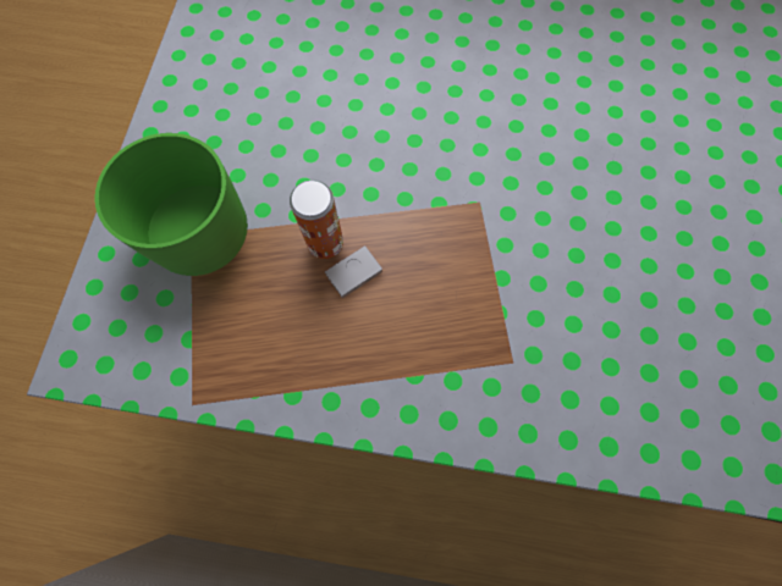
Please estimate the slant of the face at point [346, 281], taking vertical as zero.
90 degrees

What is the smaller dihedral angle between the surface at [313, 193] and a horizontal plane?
0 degrees

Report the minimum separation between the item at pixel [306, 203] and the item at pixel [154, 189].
8 centimetres

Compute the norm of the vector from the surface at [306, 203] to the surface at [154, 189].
27 centimetres

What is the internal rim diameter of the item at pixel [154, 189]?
15 centimetres

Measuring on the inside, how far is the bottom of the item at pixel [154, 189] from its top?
11 centimetres

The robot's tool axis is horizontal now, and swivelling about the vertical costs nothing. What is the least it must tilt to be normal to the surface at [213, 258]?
4 degrees

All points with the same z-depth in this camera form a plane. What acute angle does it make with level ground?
18 degrees

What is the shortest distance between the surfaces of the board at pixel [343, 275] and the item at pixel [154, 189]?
13 centimetres

